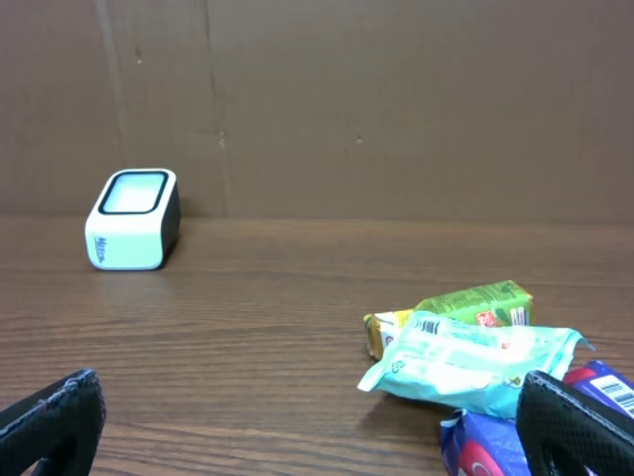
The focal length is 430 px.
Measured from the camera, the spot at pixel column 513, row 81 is 21.3 inches away.
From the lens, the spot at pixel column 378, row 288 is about 18.3 inches away.
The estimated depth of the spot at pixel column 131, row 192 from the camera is 20.6 inches.
